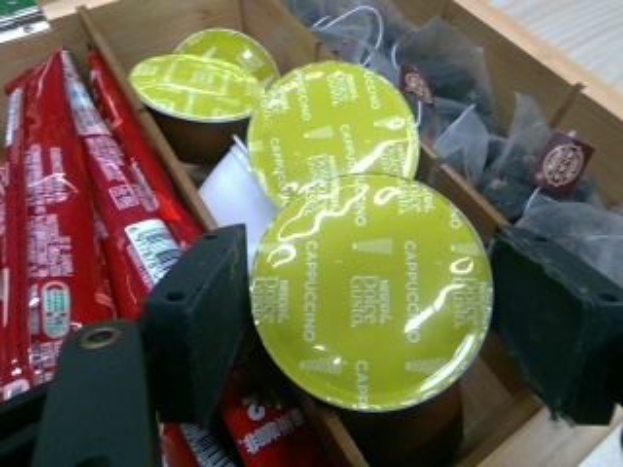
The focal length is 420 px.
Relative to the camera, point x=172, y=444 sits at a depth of four inches.
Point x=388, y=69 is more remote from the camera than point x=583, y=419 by four inches.
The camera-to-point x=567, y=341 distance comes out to three inches.
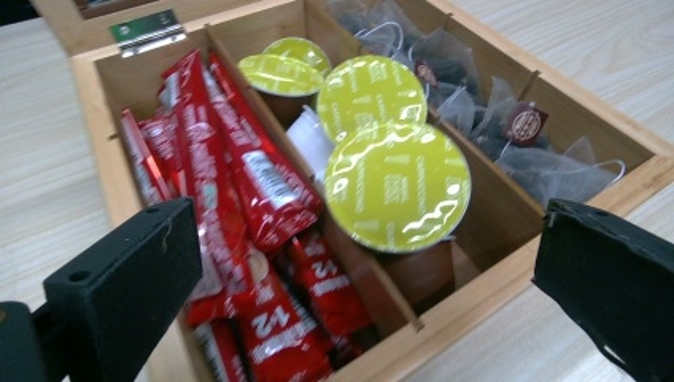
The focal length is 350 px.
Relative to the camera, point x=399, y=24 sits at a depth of nine inches.
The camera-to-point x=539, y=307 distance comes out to seven inches.
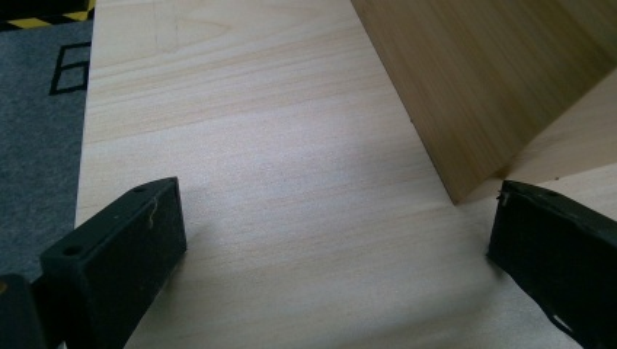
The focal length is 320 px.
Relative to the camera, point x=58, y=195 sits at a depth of twenty-two inches.
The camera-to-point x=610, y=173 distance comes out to four inches.
